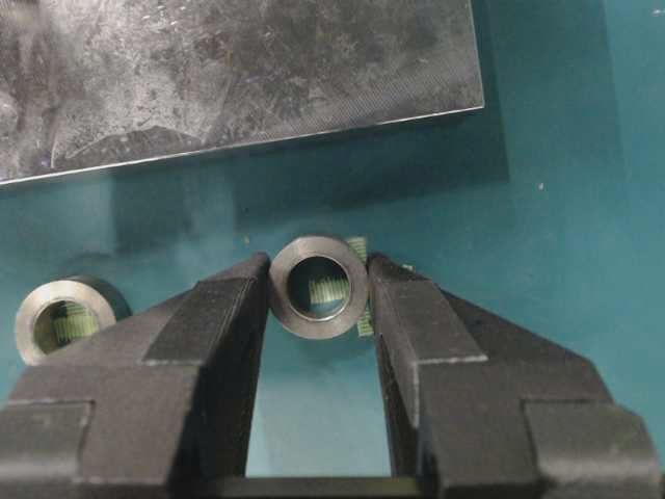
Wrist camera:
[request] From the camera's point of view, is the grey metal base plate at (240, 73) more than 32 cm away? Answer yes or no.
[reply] no
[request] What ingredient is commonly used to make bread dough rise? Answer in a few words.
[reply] Yeast
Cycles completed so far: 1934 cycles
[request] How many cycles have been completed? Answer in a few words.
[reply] 1934 cycles
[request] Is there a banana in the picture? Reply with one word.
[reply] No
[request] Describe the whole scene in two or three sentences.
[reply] Two dark gripper fingers reach in from the bottom of the view, with a round metal ring between their tips. A second similar ring sits on the left, and a scuffed grey metal slab lies across the top. Everything rests on a teal surface with some small yellowish-green markings.
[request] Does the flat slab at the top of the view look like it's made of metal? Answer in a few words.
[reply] Yes, it looks metallic.
